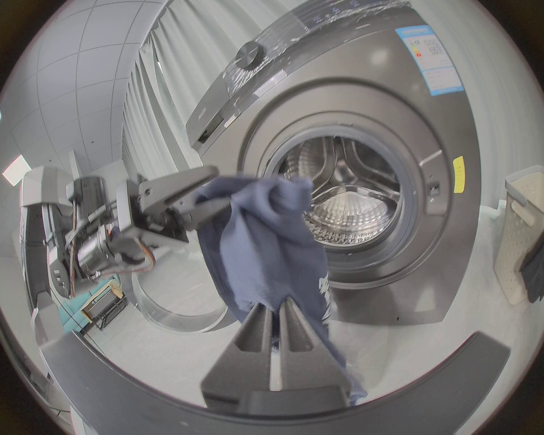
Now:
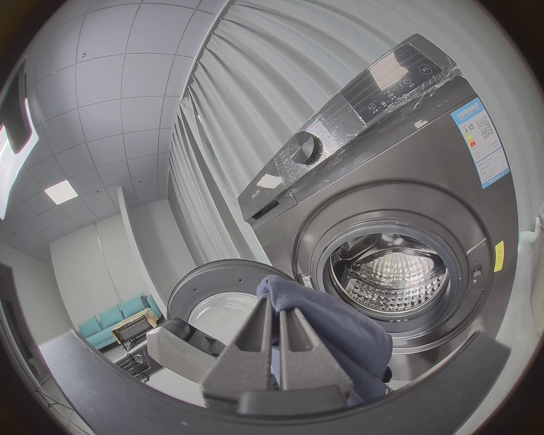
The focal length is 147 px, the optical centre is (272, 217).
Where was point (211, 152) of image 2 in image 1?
[168, 98]
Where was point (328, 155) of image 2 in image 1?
[271, 59]
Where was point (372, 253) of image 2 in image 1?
[325, 192]
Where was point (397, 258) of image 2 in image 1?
[350, 198]
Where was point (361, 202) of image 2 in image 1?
[304, 105]
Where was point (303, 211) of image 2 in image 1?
[247, 121]
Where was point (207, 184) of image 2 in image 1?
[162, 133]
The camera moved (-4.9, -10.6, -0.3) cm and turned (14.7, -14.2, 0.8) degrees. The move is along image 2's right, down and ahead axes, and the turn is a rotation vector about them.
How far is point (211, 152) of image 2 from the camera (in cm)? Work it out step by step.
In image 1: (168, 98)
Lens distortion: too large to triangulate
Depth by eye: about 140.5 cm
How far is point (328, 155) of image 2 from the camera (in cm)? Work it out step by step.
In image 1: (271, 59)
Lens distortion: too large to triangulate
Depth by eye: about 22.4 cm
